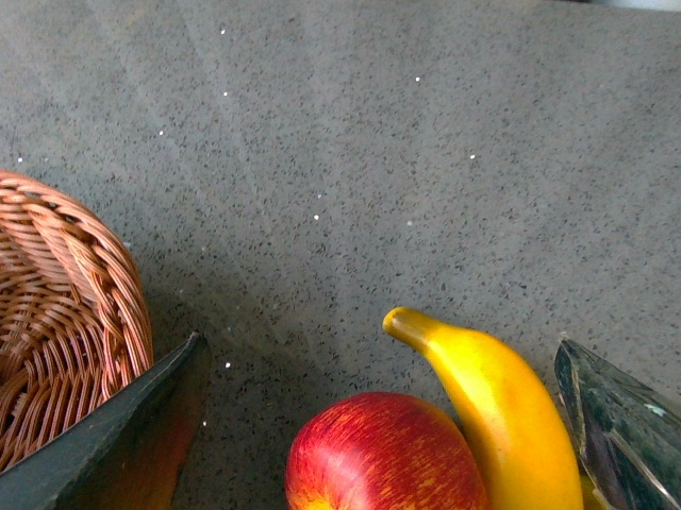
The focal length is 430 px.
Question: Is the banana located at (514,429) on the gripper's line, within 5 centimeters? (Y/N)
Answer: N

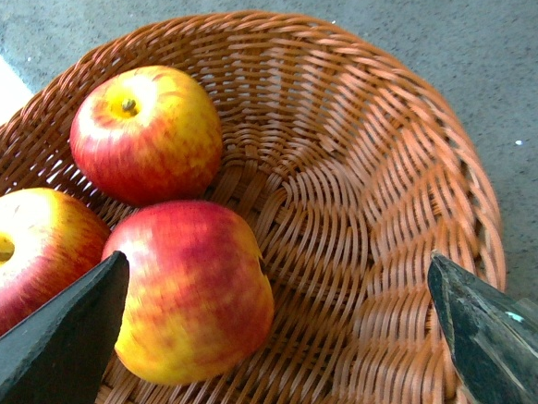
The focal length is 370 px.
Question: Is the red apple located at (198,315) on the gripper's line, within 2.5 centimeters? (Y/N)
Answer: N

